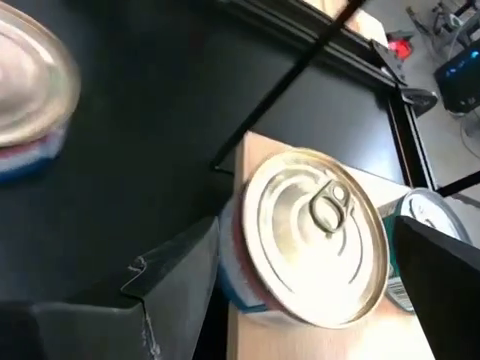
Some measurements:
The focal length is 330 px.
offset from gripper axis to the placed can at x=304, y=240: 0.1 cm left, then 2.4 cm down
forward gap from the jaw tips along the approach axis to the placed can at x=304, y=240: 3.5 cm
